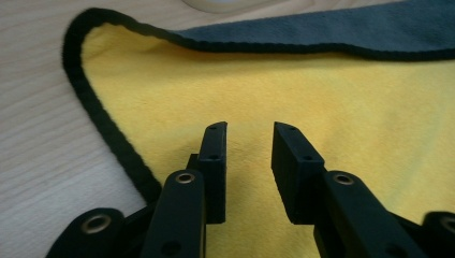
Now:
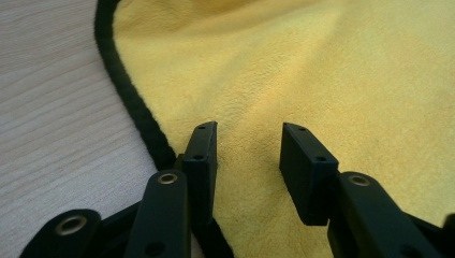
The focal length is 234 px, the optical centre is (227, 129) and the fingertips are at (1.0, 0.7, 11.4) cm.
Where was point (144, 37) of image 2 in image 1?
[113, 62]
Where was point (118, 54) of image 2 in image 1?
[88, 81]
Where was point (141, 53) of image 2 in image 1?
[110, 77]
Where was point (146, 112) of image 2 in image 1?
[120, 136]
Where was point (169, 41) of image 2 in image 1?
[138, 63]
